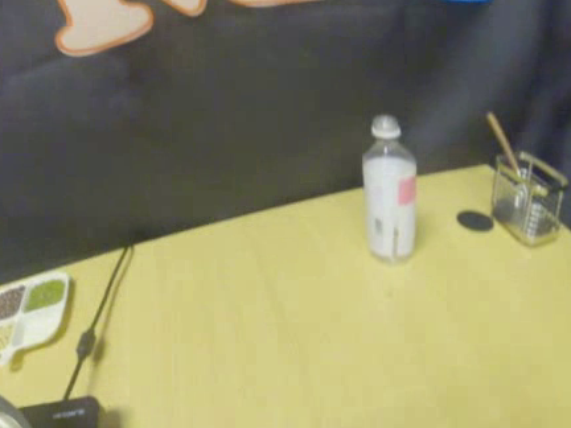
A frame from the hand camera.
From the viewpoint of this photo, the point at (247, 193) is 643 mm away.
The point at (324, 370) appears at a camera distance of 388 mm.
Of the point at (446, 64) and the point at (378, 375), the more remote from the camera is the point at (446, 64).
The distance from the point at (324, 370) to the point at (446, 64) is 542 mm.
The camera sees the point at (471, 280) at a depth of 486 mm.
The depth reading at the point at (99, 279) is 564 mm.
